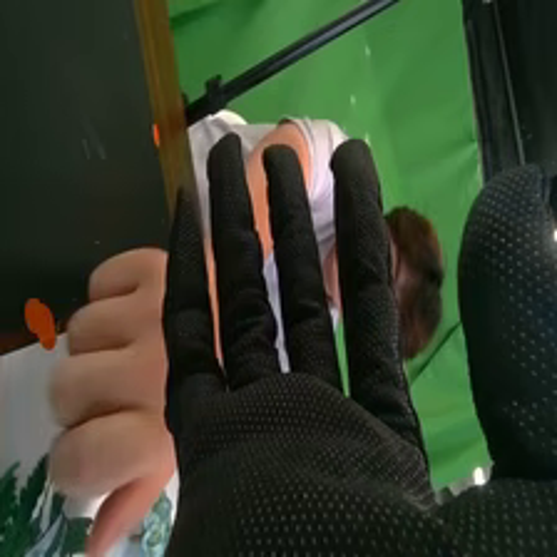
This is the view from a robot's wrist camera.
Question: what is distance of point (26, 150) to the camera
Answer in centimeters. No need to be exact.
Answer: 20 centimeters.

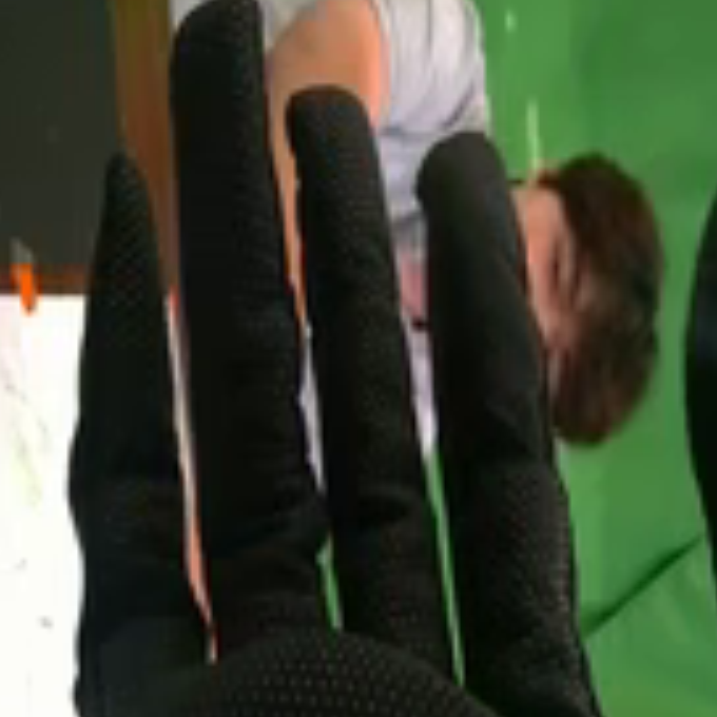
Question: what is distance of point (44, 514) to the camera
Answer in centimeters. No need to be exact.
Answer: 27 centimeters.

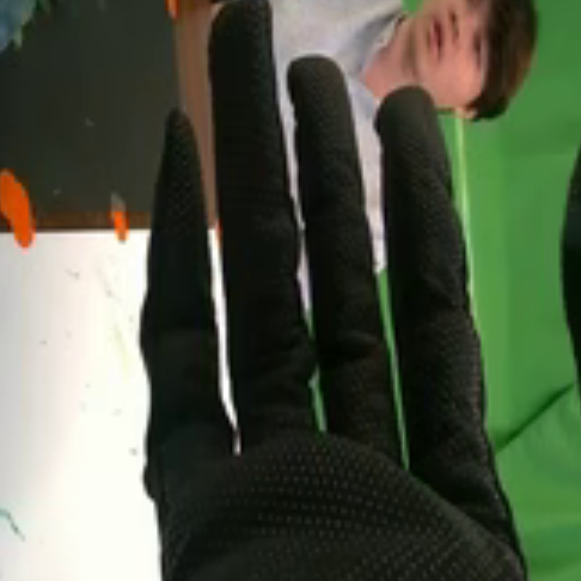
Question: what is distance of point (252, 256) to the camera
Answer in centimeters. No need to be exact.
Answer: 11 centimeters.

